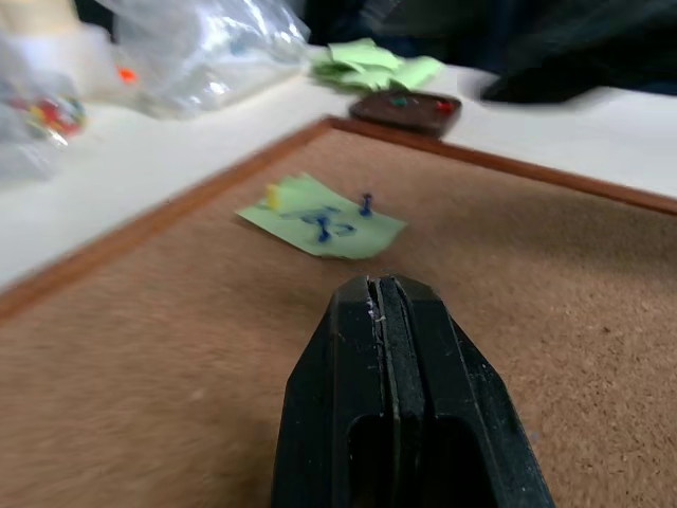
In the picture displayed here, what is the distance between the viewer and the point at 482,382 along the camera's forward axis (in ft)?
0.214

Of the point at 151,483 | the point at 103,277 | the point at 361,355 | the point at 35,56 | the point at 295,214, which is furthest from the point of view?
the point at 35,56

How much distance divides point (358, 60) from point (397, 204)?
0.960ft

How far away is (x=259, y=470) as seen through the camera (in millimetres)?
123

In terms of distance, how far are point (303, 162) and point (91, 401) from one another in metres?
0.197

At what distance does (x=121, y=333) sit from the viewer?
0.164 metres

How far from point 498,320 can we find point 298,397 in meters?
0.129

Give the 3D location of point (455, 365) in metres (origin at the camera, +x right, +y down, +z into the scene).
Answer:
(0.018, 0.017, 0.065)

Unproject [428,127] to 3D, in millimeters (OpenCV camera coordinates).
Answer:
(71, -103, 331)

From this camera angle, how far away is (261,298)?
18.1 centimetres

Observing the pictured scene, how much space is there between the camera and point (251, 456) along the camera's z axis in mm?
127

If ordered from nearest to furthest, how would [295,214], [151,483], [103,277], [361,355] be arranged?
[361,355], [151,483], [103,277], [295,214]

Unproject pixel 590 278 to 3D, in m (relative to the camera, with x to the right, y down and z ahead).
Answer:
(0.116, 0.010, 0.191)

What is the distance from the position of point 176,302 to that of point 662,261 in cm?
22.8

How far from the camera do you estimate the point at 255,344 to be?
0.161 meters

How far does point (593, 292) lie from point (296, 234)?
0.141 metres

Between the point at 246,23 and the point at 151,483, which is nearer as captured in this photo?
the point at 151,483

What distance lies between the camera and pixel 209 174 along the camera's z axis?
0.948 feet

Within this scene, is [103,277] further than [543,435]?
Yes

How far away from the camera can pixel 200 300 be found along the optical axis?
18.0 centimetres

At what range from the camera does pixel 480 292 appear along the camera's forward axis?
18.3 centimetres

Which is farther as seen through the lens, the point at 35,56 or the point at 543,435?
the point at 35,56

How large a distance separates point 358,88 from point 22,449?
420mm
